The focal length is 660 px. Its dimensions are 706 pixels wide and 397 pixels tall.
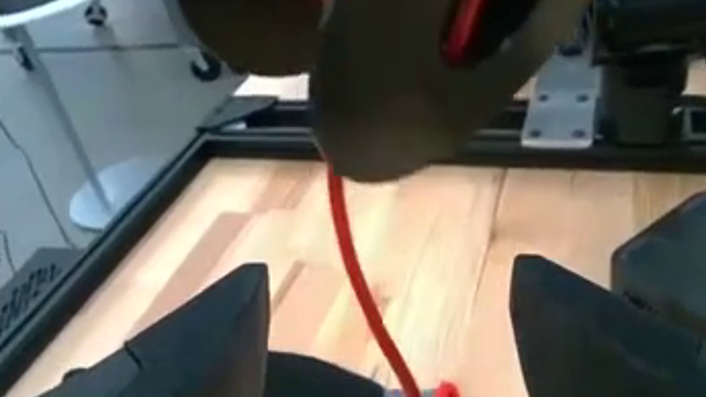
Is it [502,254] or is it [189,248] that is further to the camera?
[189,248]

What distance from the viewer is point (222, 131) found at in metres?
0.61

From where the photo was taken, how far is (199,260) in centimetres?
49.3

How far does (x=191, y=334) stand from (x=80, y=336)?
41.8 centimetres

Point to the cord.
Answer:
(357,273)

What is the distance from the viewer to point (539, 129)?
19.85 inches

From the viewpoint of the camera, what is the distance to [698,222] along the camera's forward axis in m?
0.37

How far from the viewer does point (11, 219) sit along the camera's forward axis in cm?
205.5

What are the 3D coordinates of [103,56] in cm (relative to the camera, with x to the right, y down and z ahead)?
(-120.8, -68.9, 315.0)

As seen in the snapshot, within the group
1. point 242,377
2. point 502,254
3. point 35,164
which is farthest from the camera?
point 35,164

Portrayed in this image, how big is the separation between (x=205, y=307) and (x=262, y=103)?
22.27 inches

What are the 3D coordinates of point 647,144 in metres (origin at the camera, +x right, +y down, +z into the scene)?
(0.209, -0.039, 0.473)

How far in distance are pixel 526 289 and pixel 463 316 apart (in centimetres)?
31.1

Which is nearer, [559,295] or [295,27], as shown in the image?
[559,295]

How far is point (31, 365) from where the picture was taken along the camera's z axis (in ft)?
1.43

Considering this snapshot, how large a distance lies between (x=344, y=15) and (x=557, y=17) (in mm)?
47

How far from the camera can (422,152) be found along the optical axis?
104 mm

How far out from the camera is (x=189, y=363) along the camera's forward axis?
68 millimetres
